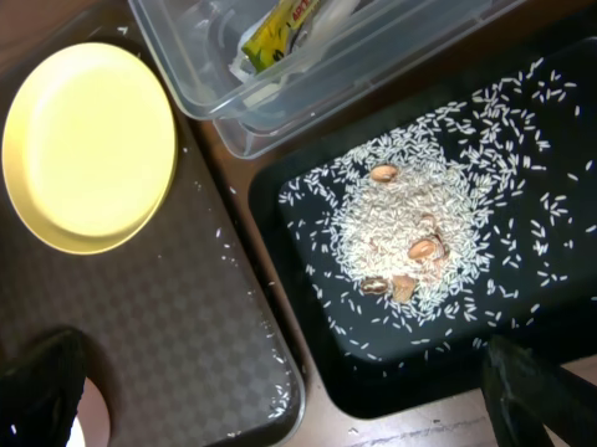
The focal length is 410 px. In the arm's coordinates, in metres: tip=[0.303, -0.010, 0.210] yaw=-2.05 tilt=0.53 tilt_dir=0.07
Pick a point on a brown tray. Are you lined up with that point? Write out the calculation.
Brown tray: pixel (194, 371)
Spot straight below the gripper: (362, 273)
Error right in the image ≈ -0.140 m
Error up in the image ≈ -0.090 m
Image right, in the arm's axes = (cos(yaw), sin(yaw)) = (cos(-2.05), sin(-2.05)) = (-0.461, -0.887)
Image up, in the arm's axes = (-sin(yaw), cos(yaw)) = (0.887, -0.461)
Move = error right × image right + error up × image up = -0.140 × (-0.461, -0.887) + (-0.090) × (0.887, -0.461) = (-0.015, 0.166) m
Target = tip + move = (0.303, -0.010) + (-0.015, 0.166) = (0.288, 0.156) m
Distance to move = √((-0.015)² + 0.166²) = 0.167 m
Lined up (within 0.02 m)? 0.167 ≥ 0.02, so no
